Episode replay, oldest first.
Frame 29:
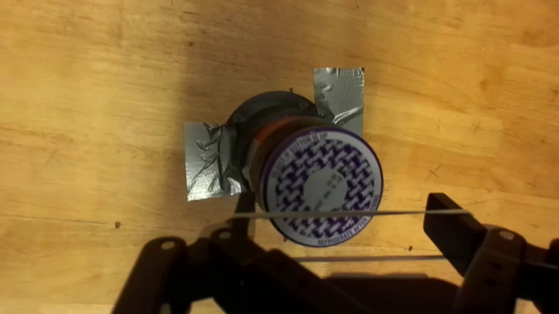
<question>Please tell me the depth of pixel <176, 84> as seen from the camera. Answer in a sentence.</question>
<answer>The camera is 27.1 cm from pixel <176, 84>.</answer>
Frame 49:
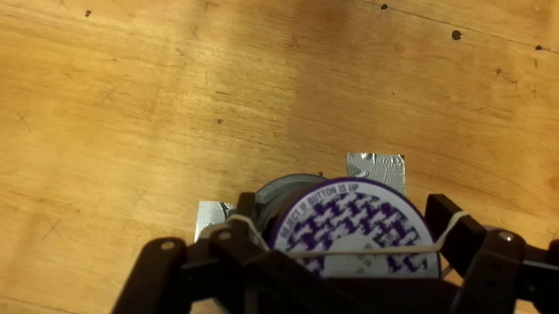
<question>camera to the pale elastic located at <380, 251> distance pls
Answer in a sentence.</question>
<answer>The pale elastic located at <380, 251> sits about 11.7 cm away.</answer>
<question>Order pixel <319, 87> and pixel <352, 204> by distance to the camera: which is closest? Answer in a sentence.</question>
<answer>That's pixel <352, 204>.</answer>
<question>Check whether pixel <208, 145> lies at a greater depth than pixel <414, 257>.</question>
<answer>yes</answer>
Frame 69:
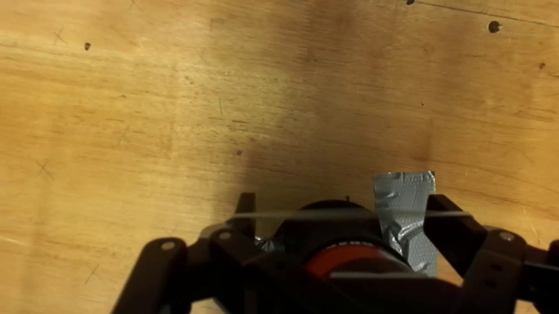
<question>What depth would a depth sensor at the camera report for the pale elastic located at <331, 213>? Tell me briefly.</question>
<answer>24.2 cm from the camera.</answer>
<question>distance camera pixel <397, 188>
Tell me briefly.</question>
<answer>Roughly 25.6 cm.</answer>
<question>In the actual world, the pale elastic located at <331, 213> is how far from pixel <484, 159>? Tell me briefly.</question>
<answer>Roughly 13.3 cm in a straight line.</answer>
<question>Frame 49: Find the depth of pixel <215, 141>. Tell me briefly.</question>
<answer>Roughly 26.0 cm.</answer>
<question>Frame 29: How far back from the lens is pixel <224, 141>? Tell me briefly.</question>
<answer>Looks like 28.9 cm.</answer>
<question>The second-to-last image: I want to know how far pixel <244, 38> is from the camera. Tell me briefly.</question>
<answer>27.5 cm from the camera.</answer>
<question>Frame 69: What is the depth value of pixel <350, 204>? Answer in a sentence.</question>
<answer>That's 25.3 cm.</answer>
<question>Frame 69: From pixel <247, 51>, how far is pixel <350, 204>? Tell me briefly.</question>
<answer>Close to 14.6 cm.</answer>
